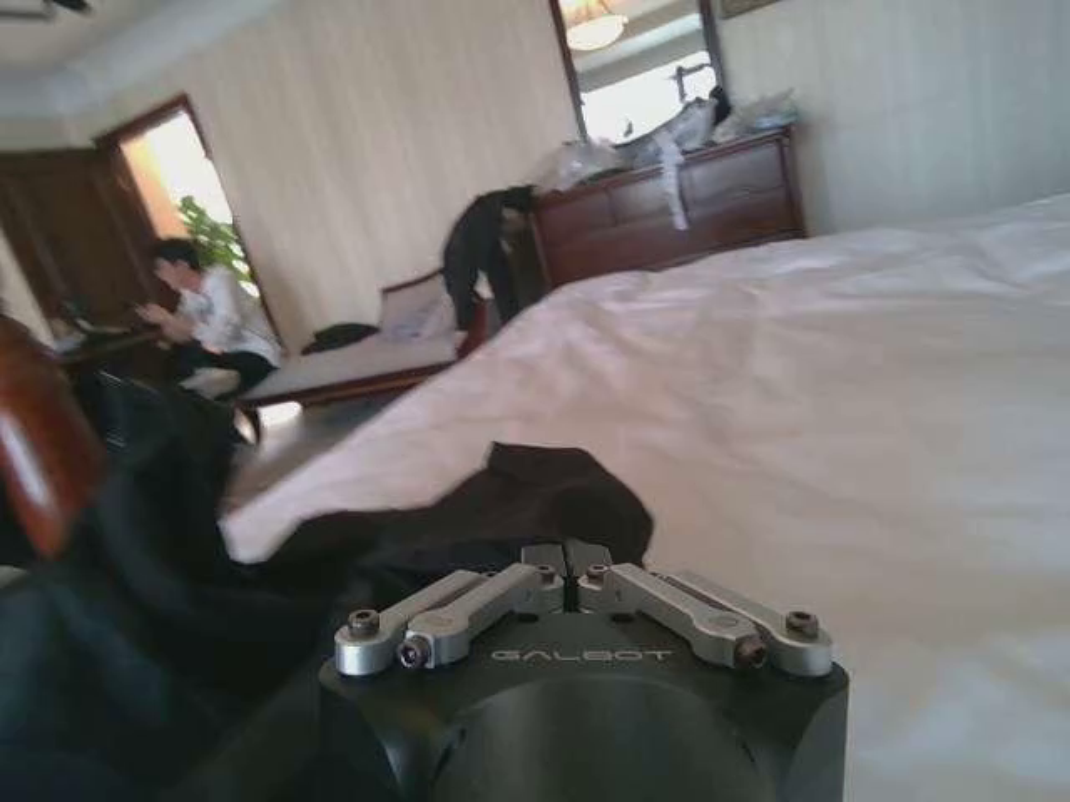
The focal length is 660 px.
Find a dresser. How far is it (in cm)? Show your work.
Position in the image: (604, 226)
Edge pixels: (536, 241), (795, 182)
Size in pixels = √((795 − 536)² + (241 − 182)²) = 266 px
True size ≈ 114.1 cm
Distance = focal length × true size ÷ size in pixels = 660 × 114.1 ÷ 266 = 283.1 cm
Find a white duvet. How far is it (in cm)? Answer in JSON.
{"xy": [833, 413], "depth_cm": 48.0}
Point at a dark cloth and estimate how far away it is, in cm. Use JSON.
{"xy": [473, 246], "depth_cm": 282.5}
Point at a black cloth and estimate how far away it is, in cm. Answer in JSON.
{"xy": [146, 642], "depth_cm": 25.8}
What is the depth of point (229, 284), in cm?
342.1
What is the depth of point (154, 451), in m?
0.308
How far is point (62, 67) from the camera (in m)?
4.151
